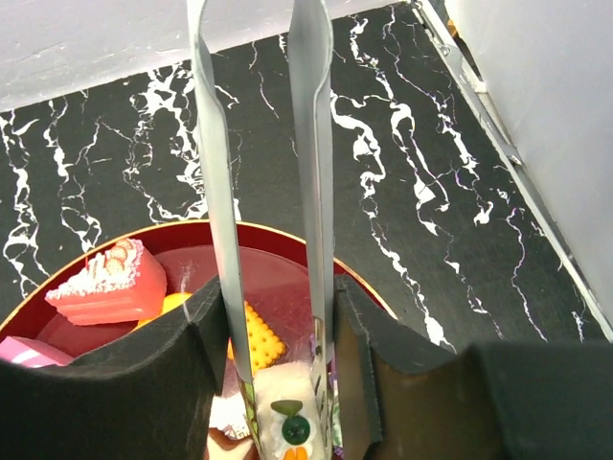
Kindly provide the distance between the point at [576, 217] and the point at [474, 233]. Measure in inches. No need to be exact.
3 inches
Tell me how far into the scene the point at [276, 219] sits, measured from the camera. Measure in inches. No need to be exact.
13 inches
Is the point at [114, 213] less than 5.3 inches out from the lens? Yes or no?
no
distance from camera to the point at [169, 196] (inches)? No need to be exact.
13 inches
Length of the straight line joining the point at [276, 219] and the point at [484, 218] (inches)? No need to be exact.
6 inches
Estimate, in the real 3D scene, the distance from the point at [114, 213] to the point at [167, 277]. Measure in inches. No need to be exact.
3 inches
